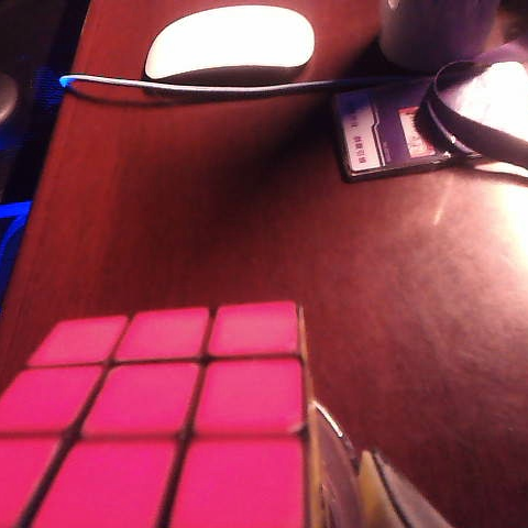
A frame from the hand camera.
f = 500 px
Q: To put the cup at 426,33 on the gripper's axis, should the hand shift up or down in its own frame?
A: up
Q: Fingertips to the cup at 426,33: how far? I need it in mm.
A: 279 millimetres
